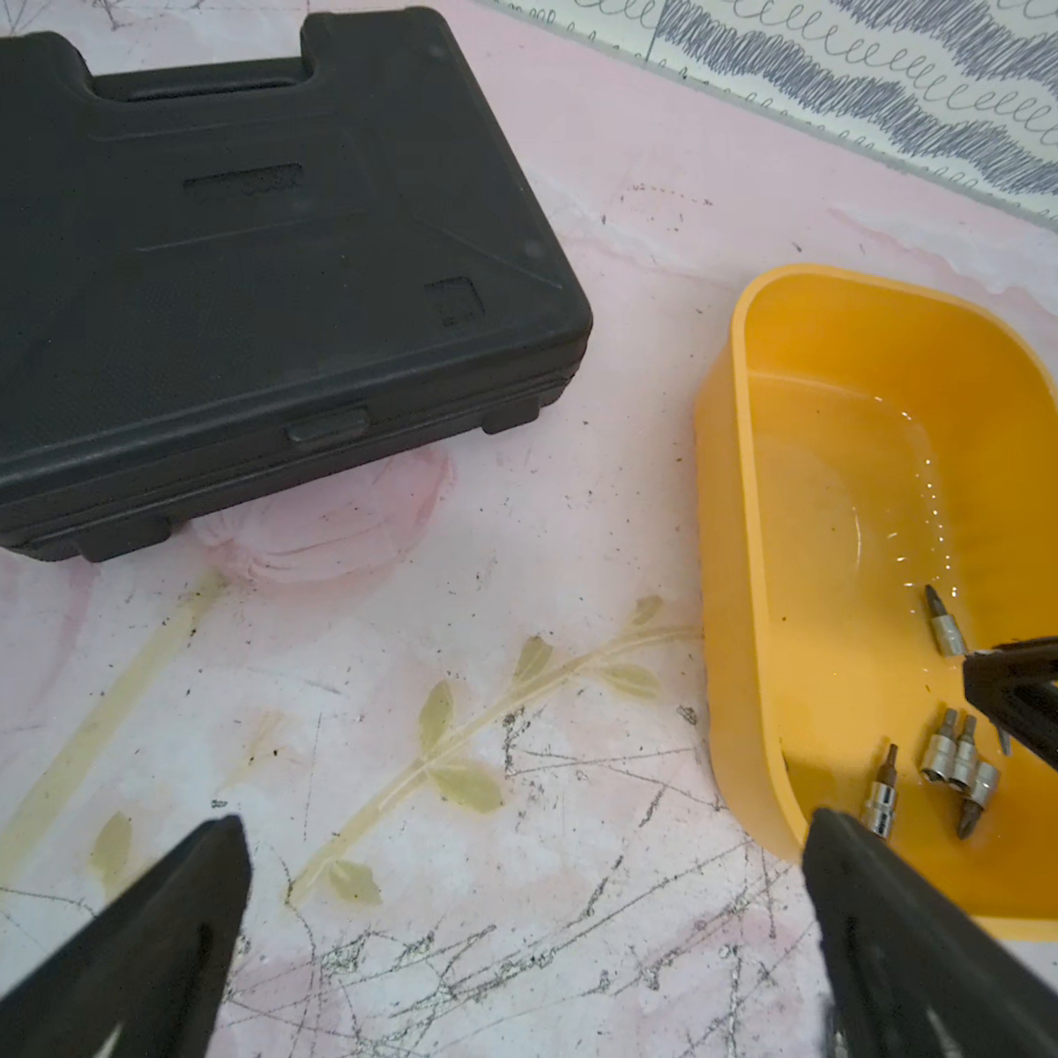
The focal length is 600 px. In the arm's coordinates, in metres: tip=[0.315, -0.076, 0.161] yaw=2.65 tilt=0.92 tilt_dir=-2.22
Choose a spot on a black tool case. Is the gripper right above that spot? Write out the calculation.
Black tool case: at (234, 277)
Where the gripper would land: (453, 828)
Offset right in the picture ≈ -0.091 m
Offset up in the picture ≈ 0.167 m
Picture right, in the arm's axes = (cos(yaw), sin(yaw)) = (cos(2.65), sin(2.65)) = (-0.882, 0.472)
Picture up, in the arm's axes = (-sin(yaw), cos(yaw)) = (-0.472, -0.882)
Move = offset right * picture right + offset up * picture up = -0.091 * (-0.882, 0.472) + 0.167 * (-0.472, -0.882) = (0.001, -0.190) m
New position = tip + move = (0.315, -0.076) + (0.001, -0.190) = (0.316, -0.266) m
Distance to move = sqrt(0.001^2 + (-0.190)^2) = 0.190 m
Lined up (within 0.02 m)? 0.190 >= 0.02, so no
